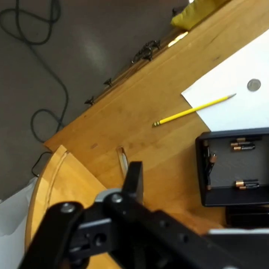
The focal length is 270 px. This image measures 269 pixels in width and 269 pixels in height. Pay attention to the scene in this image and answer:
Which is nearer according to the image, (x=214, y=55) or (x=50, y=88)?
(x=214, y=55)

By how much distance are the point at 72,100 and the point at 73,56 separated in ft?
0.754

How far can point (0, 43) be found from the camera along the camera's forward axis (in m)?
1.416

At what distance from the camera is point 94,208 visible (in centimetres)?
11.8

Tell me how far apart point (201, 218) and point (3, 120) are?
1.344 m

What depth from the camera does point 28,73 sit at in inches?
57.55

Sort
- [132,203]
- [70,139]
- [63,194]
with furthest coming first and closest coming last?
[70,139] → [63,194] → [132,203]

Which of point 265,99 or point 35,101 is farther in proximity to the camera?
point 35,101

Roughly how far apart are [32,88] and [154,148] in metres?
1.103

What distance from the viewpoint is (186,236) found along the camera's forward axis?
8.4cm

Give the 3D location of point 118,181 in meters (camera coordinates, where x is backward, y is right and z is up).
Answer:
(-0.652, -0.037, -0.110)

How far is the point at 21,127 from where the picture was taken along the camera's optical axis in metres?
1.626

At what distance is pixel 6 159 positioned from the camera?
1756mm

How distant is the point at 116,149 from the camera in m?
0.612

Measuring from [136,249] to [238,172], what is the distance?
52.4 cm

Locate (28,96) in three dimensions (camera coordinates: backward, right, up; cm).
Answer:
(-152.4, -55.0, 20.2)

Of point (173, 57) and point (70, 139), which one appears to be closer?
point (173, 57)

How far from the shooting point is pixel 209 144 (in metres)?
0.552

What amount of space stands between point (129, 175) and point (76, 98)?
1377mm

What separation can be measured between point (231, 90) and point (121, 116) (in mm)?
226

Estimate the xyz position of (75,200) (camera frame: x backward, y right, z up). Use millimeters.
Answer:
(-585, -120, -136)

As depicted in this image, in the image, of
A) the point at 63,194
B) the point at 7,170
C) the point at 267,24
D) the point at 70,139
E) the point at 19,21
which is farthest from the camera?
the point at 7,170

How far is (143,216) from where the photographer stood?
0.316 feet
